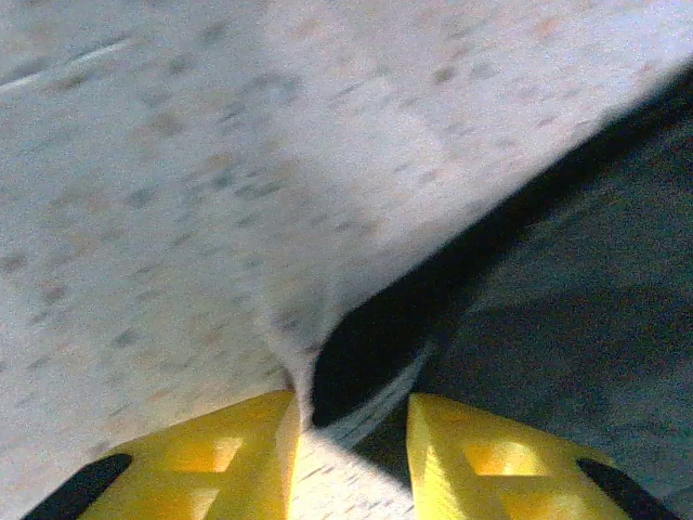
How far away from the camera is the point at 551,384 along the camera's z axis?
11.4 cm

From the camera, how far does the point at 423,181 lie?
0.077 metres

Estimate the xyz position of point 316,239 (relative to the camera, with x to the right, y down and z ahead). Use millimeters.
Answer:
(-5, -3, 75)

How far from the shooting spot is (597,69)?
7.9 cm

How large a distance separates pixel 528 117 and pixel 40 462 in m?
0.110

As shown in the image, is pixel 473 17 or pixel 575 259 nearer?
pixel 473 17

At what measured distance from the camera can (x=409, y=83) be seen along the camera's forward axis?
0.221ft

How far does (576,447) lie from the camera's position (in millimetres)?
65

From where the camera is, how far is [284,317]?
0.263 ft

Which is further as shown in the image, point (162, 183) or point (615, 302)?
point (615, 302)

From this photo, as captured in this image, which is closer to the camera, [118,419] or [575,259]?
[118,419]

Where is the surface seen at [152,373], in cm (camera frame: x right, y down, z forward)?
(-3.5, 2.0, 7.6)

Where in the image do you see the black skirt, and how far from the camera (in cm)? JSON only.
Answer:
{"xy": [585, 282], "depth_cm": 10.2}

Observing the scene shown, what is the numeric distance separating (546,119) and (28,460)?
0.114m

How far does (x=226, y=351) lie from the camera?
0.260 feet

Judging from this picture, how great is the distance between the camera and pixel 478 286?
0.303ft

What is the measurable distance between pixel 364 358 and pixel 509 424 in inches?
1.28

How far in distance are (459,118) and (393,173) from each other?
0.049 ft
